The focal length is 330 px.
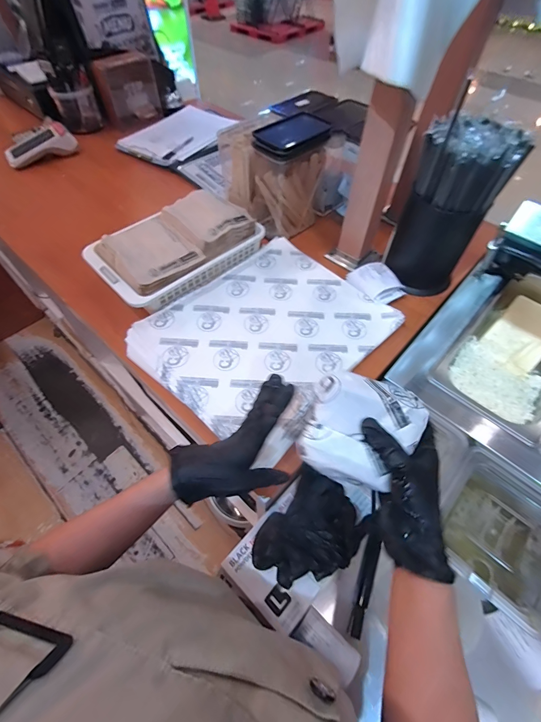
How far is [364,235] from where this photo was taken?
0.608m

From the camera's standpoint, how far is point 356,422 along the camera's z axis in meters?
0.322

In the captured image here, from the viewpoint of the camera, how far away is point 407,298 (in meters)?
0.567

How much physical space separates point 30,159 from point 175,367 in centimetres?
80.9

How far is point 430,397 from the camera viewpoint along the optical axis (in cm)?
51.1

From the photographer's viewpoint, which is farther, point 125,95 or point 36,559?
point 125,95

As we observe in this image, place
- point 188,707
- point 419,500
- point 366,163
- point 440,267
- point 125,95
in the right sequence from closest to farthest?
1. point 188,707
2. point 419,500
3. point 366,163
4. point 440,267
5. point 125,95

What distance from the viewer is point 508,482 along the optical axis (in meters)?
0.464

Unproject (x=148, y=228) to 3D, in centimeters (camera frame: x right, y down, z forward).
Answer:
(-22.7, -24.6, 60.8)

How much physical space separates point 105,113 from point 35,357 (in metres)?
1.154

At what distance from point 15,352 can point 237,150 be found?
5.138 ft

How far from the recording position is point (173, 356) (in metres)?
0.515

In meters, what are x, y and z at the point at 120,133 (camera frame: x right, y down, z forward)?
(-0.453, -0.686, 0.984)

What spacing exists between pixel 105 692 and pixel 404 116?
65.3 centimetres

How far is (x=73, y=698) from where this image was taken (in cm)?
16.6

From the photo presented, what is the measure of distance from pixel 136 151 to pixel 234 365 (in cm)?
74.4

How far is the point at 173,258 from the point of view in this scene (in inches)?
22.36

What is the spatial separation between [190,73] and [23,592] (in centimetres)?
254.4

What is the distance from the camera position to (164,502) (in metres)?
0.347

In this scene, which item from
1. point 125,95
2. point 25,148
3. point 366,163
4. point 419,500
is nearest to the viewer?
point 419,500

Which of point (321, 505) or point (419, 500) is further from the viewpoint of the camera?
point (321, 505)

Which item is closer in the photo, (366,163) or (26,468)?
(366,163)

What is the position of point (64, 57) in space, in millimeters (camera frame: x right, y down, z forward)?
(-535, -788, 848)
